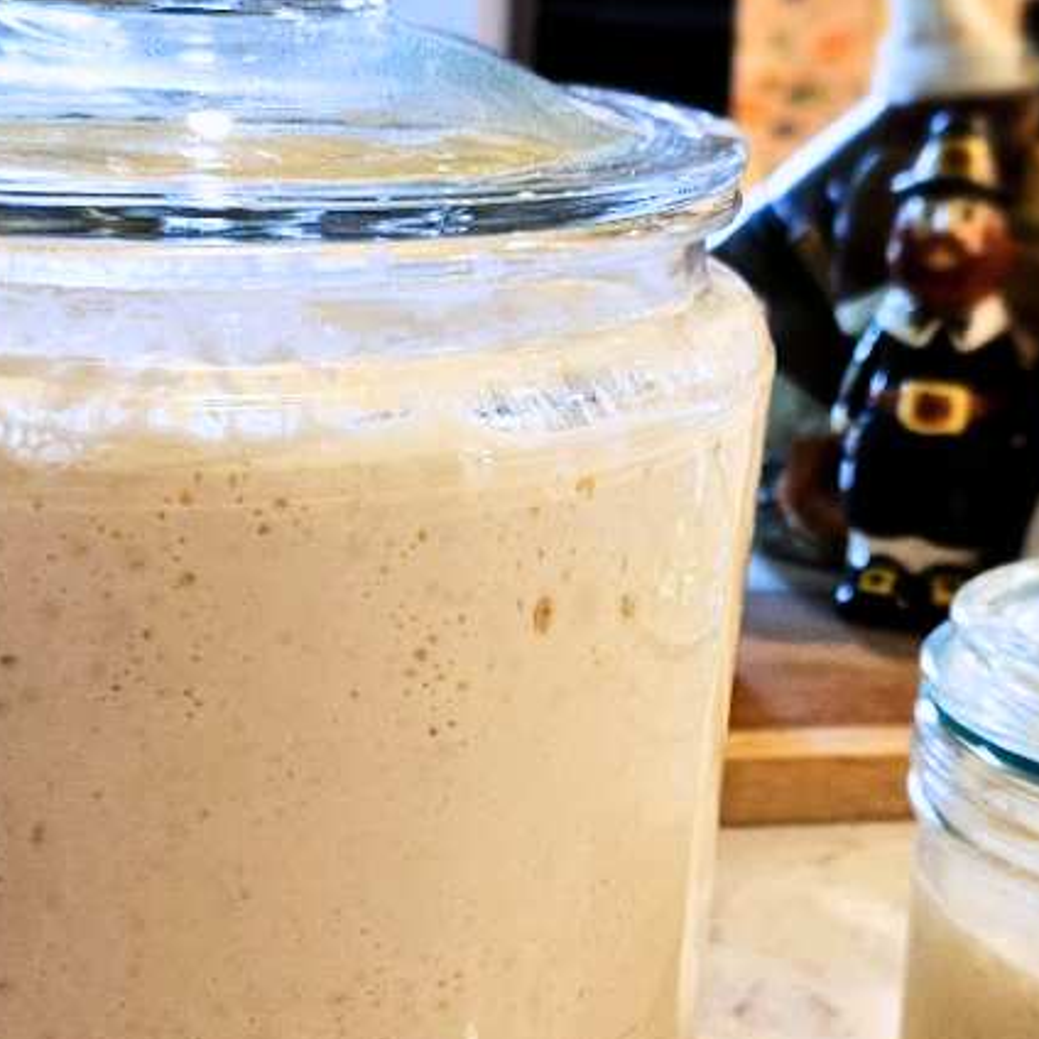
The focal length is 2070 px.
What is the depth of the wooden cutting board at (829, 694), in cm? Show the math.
Edge pixels: (818, 571), (818, 826)
Actual span ~ 8.3 cm
Apparent span = 826 - 571 = 255 px
Depth = focal length * actual span / apparent span = 2070 * 8.3 / 255 = 67.4 cm
